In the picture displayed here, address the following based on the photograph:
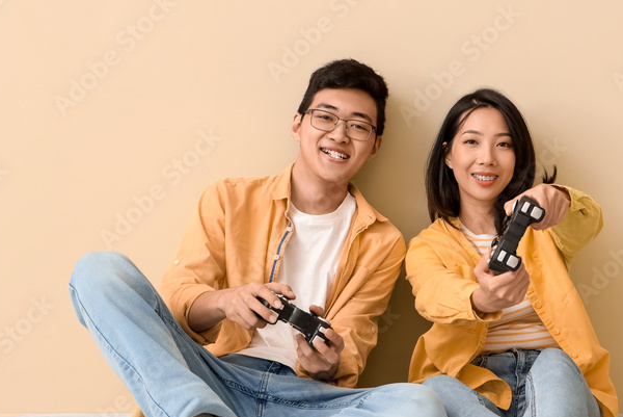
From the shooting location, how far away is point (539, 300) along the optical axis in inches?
58.4

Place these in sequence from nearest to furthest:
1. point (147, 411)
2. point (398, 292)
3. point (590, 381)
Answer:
point (147, 411)
point (590, 381)
point (398, 292)

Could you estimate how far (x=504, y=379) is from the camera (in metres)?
1.50

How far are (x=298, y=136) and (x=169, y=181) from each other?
1.17ft

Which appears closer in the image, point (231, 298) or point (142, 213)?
point (231, 298)

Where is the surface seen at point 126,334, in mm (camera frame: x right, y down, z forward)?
(-315, 216, 1220)

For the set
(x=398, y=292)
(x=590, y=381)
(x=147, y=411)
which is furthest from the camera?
(x=398, y=292)

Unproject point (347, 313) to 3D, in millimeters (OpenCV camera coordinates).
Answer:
(82, 237, 1555)

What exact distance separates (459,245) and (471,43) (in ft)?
1.85

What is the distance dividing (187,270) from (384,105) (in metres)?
0.63

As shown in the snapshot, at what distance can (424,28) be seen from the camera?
180 centimetres

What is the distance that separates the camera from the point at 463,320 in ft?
4.59

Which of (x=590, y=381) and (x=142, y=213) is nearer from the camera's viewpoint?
(x=590, y=381)

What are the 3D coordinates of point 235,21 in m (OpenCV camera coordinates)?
(-0.19, -0.48, 1.83)

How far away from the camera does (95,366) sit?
71.6 inches

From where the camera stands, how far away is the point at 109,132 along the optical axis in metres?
1.84

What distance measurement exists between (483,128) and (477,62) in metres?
0.25

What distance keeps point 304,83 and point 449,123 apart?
391 millimetres

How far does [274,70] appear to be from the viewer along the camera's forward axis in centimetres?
182

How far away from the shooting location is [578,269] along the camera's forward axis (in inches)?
69.4

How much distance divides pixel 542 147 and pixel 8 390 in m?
1.51

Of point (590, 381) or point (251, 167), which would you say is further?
point (251, 167)

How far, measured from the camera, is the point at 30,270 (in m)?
1.84
